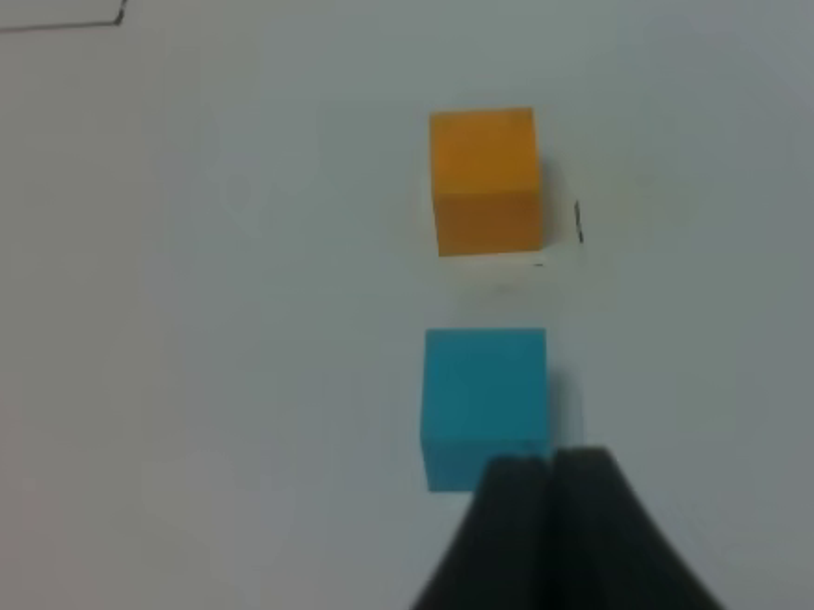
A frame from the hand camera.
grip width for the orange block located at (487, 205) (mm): 39
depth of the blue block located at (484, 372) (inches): 14
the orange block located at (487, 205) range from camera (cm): 41
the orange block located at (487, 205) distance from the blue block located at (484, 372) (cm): 7
